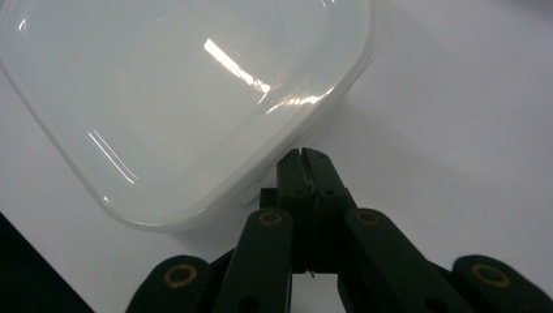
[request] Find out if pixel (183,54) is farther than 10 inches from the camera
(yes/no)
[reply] no
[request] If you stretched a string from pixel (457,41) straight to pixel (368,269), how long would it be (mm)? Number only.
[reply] 144
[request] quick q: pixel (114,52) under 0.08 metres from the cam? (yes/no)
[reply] no
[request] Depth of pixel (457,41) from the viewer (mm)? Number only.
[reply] 148
